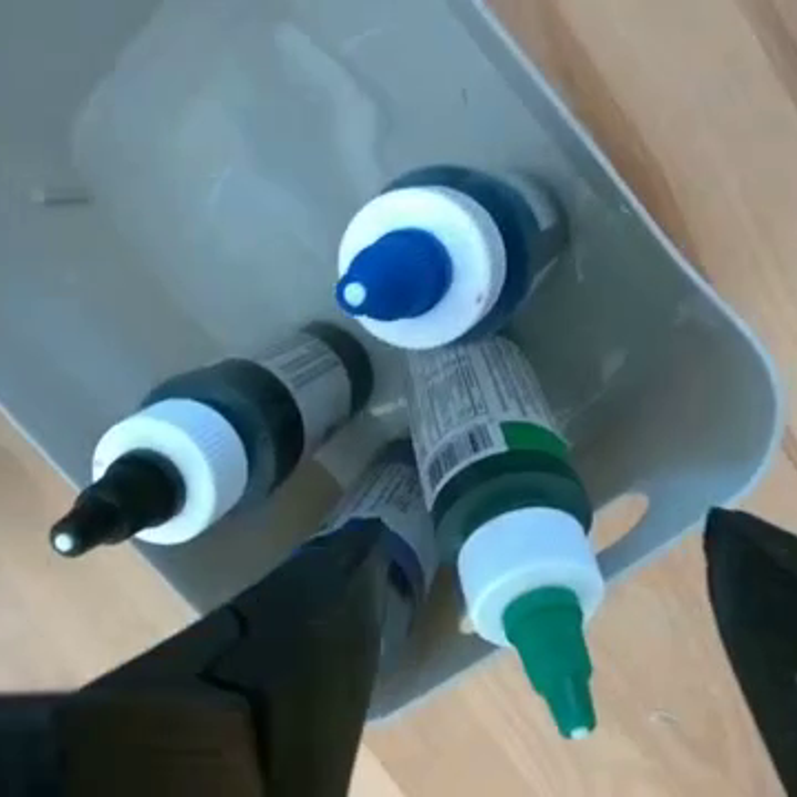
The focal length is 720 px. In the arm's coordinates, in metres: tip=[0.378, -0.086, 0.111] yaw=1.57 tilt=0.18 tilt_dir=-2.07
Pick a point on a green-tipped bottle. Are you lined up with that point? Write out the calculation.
Green-tipped bottle: at (512, 521)
Spot straight below the gripper: (550, 483)
Gap right in the picture ≈ -0.006 m
Gap up in the picture ≈ -0.005 m
Picture right, in the arm's axes = (cos(yaw), sin(yaw)) = (cos(1.57), sin(1.57)) = (0.001, 1.000)
Picture up, in the arm's axes = (-sin(yaw), cos(yaw)) = (-1.000, 0.001)
Move = gap right × picture right + gap up × picture up = -0.006 × (0.001, 1.000) + (-0.005) × (-1.000, 0.001) = (0.005, -0.006) m
Goal = tip + move = (0.378, -0.086) + (0.005, -0.006) = (0.383, -0.092) m
Length of the move = √(0.005² + (-0.006)²) = 0.008 m
Lined up (within 0.02 m)? 0.008 < 0.02, so yes
